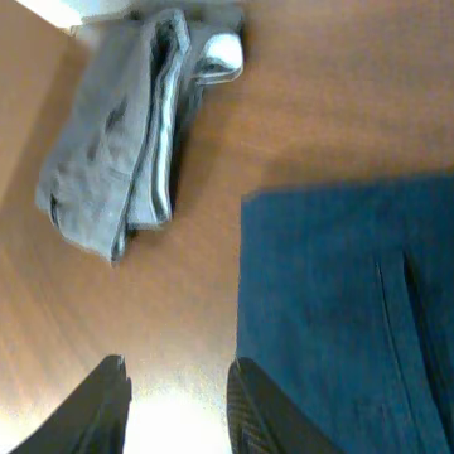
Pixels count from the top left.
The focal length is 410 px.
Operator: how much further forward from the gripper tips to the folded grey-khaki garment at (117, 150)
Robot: 13.3 inches
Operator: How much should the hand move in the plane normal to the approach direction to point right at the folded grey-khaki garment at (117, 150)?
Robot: 2.4 inches to the left / 1.3 inches down
